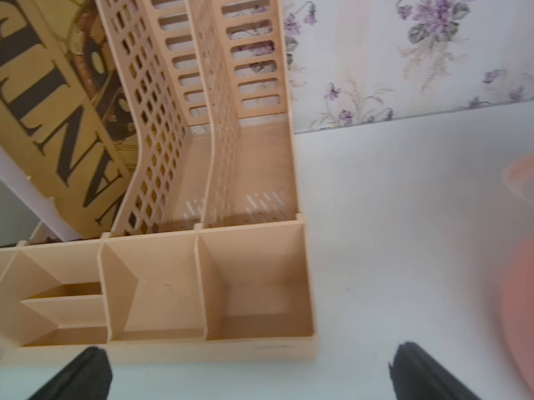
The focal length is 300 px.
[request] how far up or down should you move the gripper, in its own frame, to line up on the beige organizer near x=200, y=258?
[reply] down: 57 mm
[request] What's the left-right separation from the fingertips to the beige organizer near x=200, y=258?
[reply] left: 39 mm
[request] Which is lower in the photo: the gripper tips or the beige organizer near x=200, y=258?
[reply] the gripper tips
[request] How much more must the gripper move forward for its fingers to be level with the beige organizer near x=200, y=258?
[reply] 117 mm
